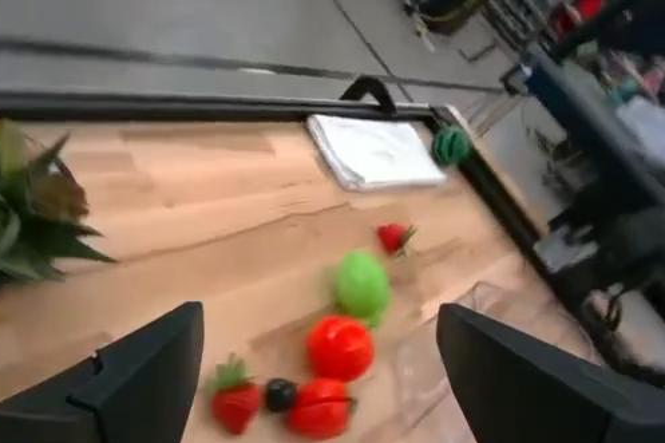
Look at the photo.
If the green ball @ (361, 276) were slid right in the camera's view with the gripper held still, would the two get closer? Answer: no
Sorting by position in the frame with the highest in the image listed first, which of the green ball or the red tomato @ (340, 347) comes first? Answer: the green ball
